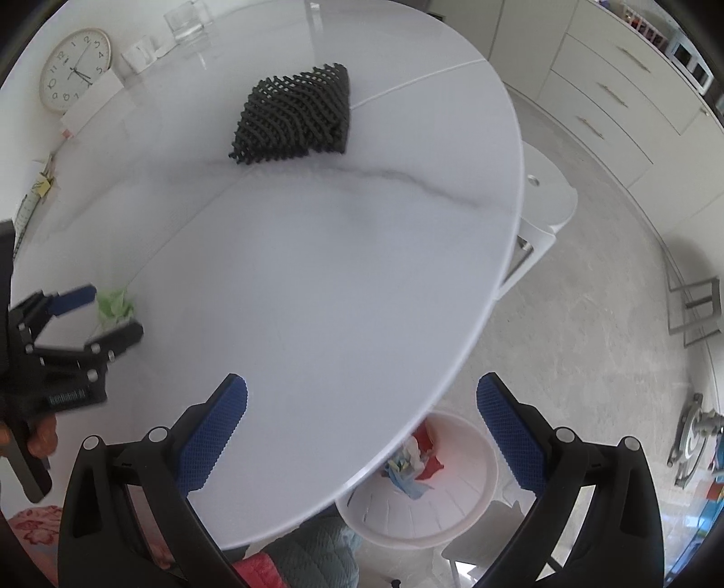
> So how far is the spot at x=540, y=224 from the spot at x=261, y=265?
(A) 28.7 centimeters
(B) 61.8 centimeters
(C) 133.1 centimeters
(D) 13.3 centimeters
B
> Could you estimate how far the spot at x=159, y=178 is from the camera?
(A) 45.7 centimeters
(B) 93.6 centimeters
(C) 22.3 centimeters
C
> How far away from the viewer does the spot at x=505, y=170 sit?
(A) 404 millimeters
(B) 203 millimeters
B
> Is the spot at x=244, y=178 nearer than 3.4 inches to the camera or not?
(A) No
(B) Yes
A
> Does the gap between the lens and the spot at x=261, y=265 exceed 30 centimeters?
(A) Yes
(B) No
B
